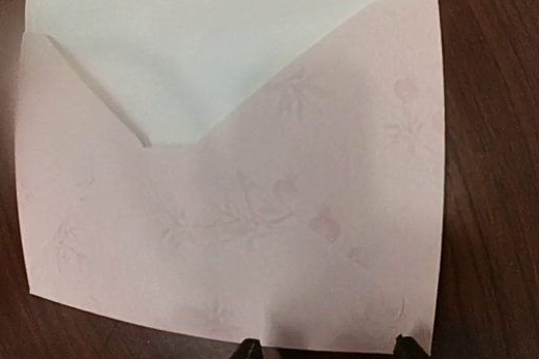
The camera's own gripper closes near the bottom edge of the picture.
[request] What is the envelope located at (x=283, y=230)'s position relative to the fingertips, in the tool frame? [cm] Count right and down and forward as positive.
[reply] (-1.3, -2.9, 2.4)
